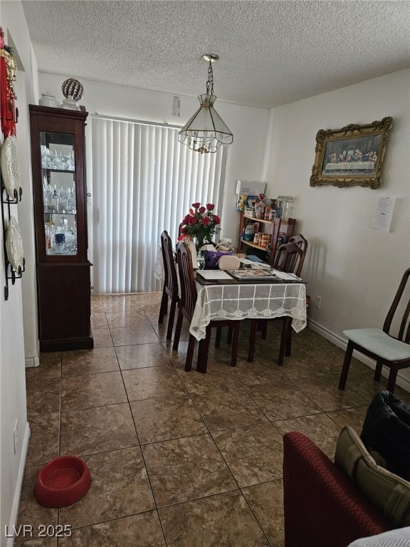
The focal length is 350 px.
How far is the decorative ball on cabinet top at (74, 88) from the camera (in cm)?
291.2
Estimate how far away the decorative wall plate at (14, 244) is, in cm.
140.0
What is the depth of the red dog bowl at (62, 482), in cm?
171.6
